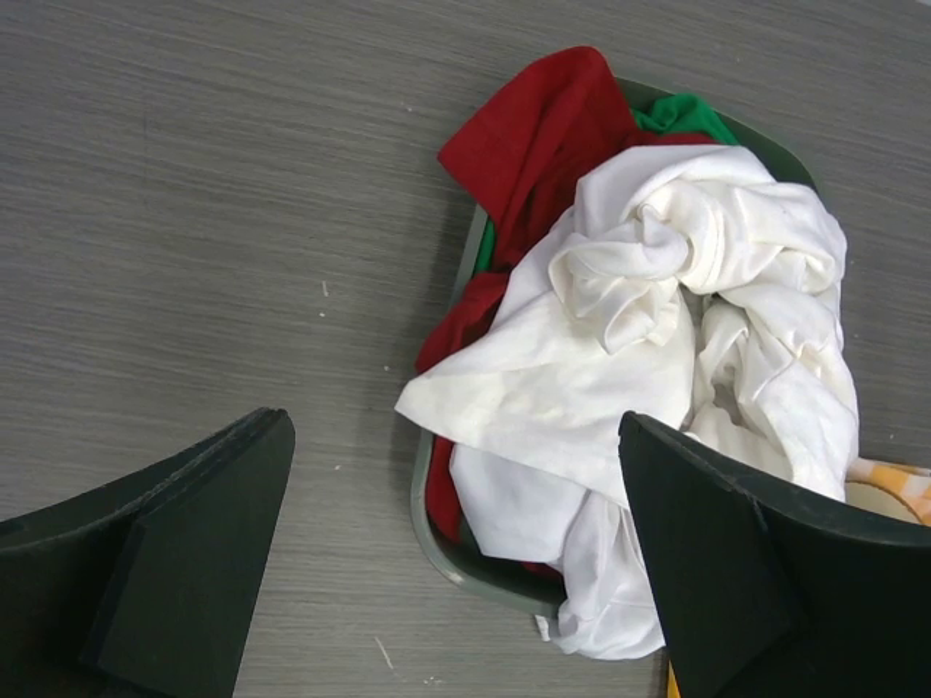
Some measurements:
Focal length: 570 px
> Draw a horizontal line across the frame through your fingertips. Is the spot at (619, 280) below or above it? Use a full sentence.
In the frame, the spot at (619, 280) is above the fingertips.
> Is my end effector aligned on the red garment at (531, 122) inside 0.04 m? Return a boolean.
False
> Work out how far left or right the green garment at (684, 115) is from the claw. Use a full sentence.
I need to move sideways to line up with the green garment at (684, 115), and the move is 0.153 m right.
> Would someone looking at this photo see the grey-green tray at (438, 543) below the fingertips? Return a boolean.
True.
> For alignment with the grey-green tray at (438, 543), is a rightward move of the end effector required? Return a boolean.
False
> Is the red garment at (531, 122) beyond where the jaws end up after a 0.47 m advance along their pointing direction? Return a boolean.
False
